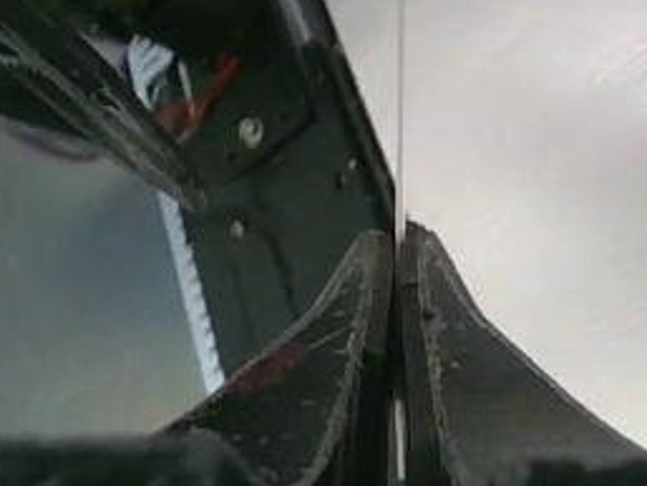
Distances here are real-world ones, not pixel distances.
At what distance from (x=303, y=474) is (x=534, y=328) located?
360 millimetres

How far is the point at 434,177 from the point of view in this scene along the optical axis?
0.46m

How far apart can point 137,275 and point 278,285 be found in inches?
4.37

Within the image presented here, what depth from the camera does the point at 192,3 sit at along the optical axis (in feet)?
1.73

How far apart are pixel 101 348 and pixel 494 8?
0.30 m

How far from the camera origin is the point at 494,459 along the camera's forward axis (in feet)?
0.23

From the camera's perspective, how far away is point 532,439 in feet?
0.25

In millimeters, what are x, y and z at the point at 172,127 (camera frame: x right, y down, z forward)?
(-86, -67, 574)

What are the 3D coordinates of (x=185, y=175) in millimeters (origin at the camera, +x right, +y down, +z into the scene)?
(-25, -13, 184)

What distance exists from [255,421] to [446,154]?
389 mm

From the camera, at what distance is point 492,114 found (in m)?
0.45

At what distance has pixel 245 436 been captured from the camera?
0.256 ft

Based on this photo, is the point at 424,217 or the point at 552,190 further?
the point at 424,217

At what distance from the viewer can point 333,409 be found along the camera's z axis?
85 millimetres

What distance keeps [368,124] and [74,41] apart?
0.33 m

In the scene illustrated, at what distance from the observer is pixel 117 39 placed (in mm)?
499

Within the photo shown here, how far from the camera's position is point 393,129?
0.48 meters

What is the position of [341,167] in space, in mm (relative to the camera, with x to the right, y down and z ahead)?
(9, -38, 497)
